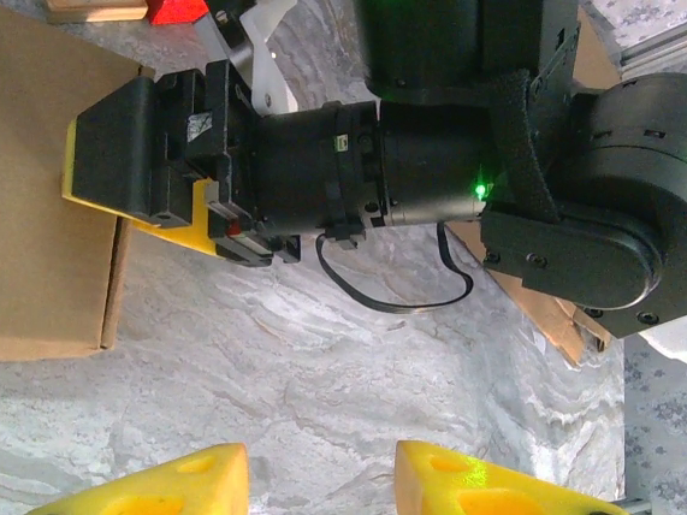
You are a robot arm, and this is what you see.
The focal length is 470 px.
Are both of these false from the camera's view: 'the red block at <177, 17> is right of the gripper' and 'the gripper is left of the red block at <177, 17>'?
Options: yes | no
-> yes
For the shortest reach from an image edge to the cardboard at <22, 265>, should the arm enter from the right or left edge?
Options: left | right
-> left
